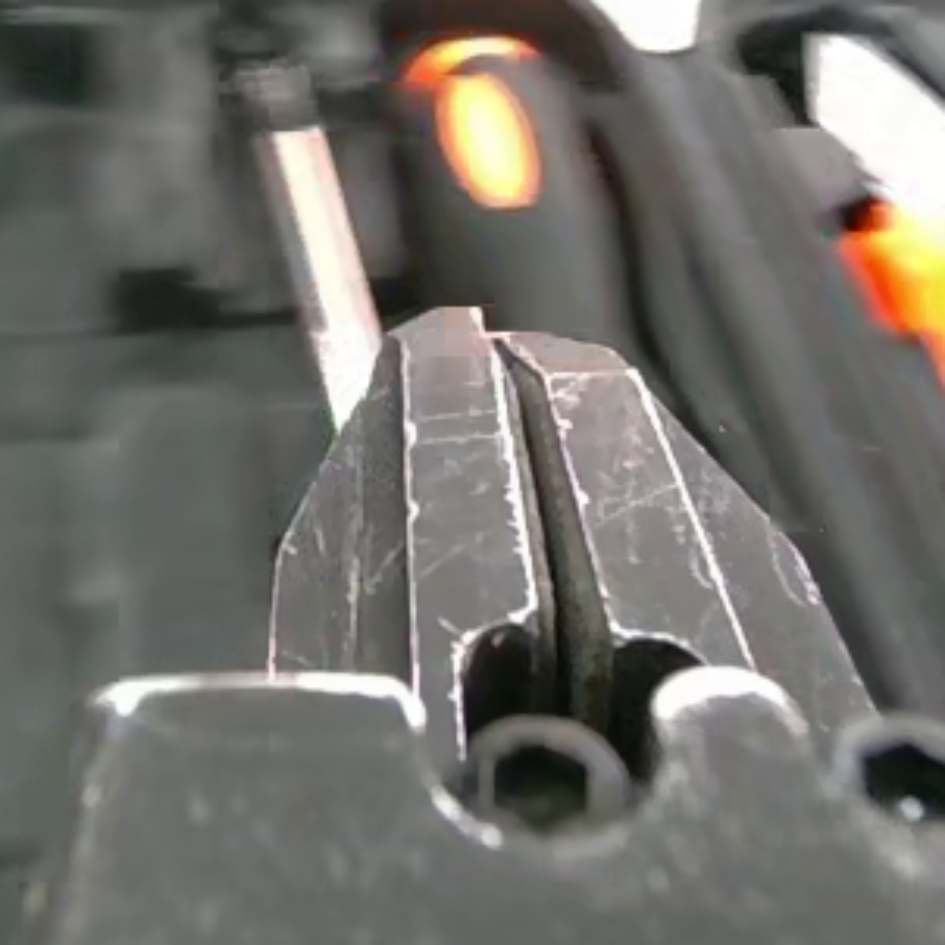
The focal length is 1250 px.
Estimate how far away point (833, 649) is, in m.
0.063
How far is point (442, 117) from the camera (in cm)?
19.3
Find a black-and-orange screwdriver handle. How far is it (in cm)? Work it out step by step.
Pixel: (505, 183)
Opposite edges: (420, 221), (605, 185)
Apparent size = √((605 − 420)² + (221 − 185)²) = 188 px
Physical size ≈ 2.8 cm
Distance from the camera = focal length × physical size ÷ apparent size = 1250 × 2.8 ÷ 188 = 18.6 cm
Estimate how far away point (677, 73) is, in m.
0.205
